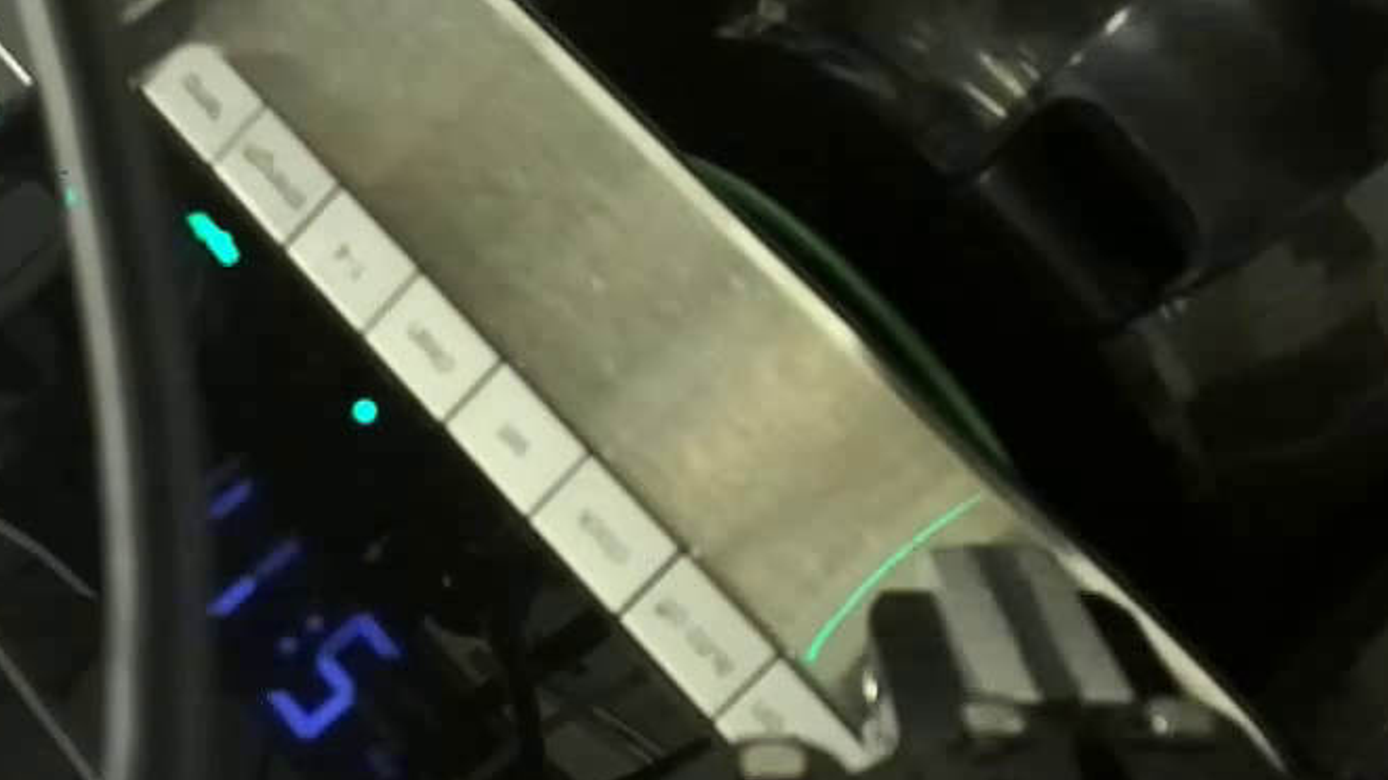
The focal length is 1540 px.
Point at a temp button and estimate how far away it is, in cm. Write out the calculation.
Position in the image: (686, 625)
Endpoints: (650, 586), (746, 687)
Size in pixels = √((746 − 650)² + (687 − 586)²) = 139 px
Physical size ≈ 1.6 cm
Depth = focal length × physical size ÷ size in pixels = 1540 × 1.6 ÷ 139 = 17.7 cm
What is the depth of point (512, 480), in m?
0.181
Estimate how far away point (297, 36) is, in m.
0.206
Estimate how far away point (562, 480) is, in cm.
18.0
